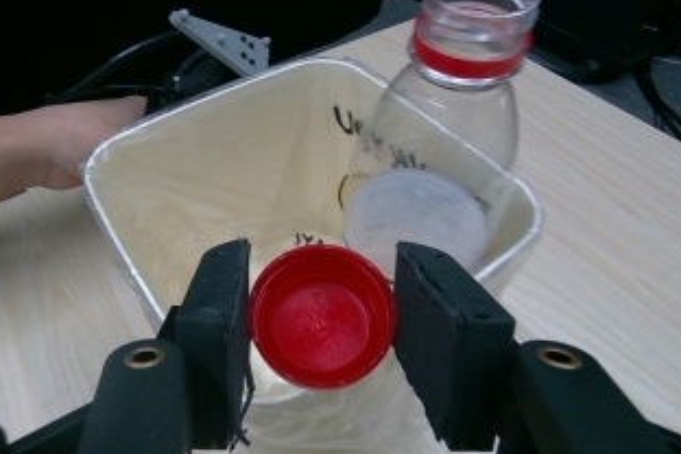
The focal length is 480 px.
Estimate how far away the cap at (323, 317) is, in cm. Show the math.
Physical size ≈ 2.9 cm
Edges: (323, 243), (323, 389)
Size in the image = 389 - 243 = 146 px
Distance = focal length * physical size / size in the image = 480 * 2.9 / 146 = 9.5 cm
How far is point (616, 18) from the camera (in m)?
1.368
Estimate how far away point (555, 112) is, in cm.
45.7
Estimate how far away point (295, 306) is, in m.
0.100
